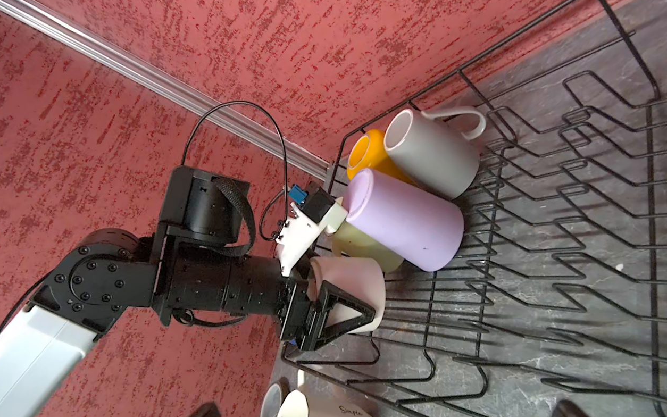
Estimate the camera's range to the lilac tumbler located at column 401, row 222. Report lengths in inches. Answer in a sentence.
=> The depth is 15 in.
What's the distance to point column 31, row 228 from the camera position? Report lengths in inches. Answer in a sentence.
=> It's roughly 27 in from the lens.
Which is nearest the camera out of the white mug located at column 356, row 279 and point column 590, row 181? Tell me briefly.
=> Looks like point column 590, row 181.
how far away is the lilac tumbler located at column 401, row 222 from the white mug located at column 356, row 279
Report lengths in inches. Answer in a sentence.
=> I'd say 3 in.
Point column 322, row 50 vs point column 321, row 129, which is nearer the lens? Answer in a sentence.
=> Point column 322, row 50 sits closer.
